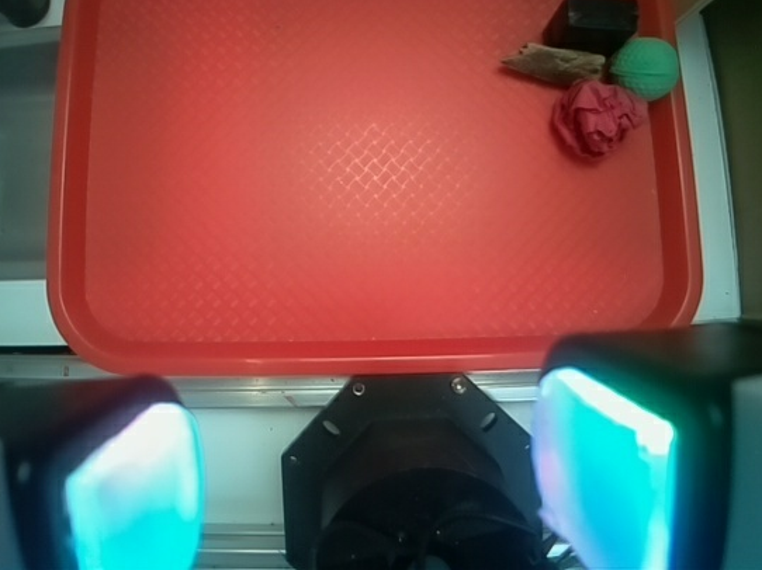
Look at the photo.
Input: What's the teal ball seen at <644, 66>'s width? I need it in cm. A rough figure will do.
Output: 4 cm
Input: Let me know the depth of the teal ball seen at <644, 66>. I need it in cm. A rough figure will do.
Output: 28 cm
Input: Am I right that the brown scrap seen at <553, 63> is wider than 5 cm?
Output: no
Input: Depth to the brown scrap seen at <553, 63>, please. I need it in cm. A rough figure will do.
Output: 29 cm
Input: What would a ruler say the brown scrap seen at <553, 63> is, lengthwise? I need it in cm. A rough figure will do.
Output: 7 cm
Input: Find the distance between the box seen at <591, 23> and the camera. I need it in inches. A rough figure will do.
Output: 11 in
